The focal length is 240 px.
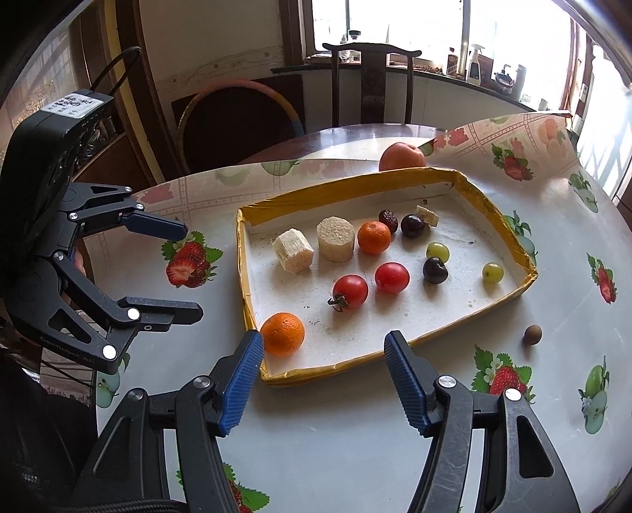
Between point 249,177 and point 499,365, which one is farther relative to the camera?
point 249,177

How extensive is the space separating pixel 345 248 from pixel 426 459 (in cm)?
20.9

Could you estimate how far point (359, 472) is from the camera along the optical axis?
0.135 meters

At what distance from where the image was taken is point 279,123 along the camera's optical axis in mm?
1112

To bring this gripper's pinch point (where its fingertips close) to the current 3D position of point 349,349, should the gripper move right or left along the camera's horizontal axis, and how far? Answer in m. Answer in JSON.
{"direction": "right", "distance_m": 0.022}

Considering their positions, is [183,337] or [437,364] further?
[183,337]

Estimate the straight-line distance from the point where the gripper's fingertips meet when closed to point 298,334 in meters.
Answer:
0.055

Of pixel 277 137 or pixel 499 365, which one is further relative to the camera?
pixel 277 137

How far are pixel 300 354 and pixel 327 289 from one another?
7.0 cm

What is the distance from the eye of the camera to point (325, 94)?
0.966m

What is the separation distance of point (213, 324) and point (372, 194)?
0.235 m

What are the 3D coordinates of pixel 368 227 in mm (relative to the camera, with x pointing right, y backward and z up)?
(47, -245, 45)

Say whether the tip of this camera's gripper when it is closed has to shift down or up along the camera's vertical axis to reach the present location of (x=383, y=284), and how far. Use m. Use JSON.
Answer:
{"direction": "up", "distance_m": 0.025}

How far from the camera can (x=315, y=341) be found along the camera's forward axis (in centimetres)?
20.3

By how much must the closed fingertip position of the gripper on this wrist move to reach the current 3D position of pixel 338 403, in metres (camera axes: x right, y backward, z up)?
(0.012, -0.043, -0.067)

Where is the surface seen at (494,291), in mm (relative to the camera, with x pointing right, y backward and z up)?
(191, -221, -22)

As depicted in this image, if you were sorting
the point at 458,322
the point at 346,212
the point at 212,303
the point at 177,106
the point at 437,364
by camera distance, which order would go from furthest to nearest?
the point at 177,106, the point at 346,212, the point at 212,303, the point at 437,364, the point at 458,322

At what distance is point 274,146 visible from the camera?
1.700ft

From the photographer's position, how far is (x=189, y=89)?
92.7 cm

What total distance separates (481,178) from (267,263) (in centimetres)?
35.6

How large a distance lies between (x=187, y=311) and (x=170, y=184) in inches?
7.20

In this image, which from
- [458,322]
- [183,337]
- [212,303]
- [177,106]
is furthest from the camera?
[177,106]

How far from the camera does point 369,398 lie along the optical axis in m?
0.174

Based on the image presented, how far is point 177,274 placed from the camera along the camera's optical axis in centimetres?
25.5

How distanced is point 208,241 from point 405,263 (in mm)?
232

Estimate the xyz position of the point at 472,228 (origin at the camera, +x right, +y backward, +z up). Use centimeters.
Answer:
(19.8, -27.5, 5.7)

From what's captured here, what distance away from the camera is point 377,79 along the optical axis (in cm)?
85.5
